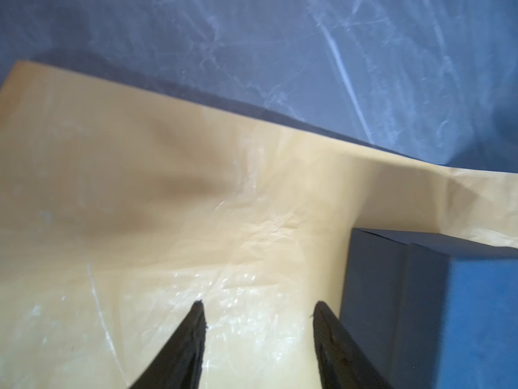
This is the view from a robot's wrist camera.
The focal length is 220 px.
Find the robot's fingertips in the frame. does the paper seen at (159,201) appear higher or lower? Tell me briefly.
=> In the frame, the paper seen at (159,201) appears higher than the robot's fingertips.
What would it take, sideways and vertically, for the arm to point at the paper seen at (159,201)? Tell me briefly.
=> About 5.8 centimeters left and 2.5 centimeters up.
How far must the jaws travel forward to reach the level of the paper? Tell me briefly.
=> The paper is 5.2 centimeters ahead.
